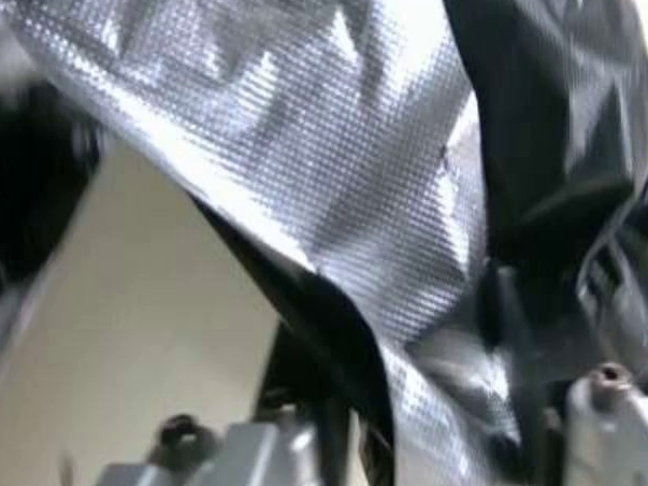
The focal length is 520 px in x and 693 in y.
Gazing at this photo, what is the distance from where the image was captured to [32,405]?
52.0 centimetres

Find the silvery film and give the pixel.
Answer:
(426, 405)

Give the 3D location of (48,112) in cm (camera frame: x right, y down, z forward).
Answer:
(-26.0, -9.4, 53.1)

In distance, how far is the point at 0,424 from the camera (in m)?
0.521

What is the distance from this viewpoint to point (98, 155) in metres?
0.551

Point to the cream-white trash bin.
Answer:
(135, 310)

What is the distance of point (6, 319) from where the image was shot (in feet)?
1.615

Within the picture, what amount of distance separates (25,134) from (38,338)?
5.81 inches

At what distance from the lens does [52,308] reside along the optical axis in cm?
52.4

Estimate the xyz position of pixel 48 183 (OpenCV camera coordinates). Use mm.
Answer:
(-275, -45, 561)

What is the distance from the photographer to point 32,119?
53.0cm

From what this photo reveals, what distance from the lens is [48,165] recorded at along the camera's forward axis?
0.563 metres

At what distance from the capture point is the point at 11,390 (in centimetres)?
51.4
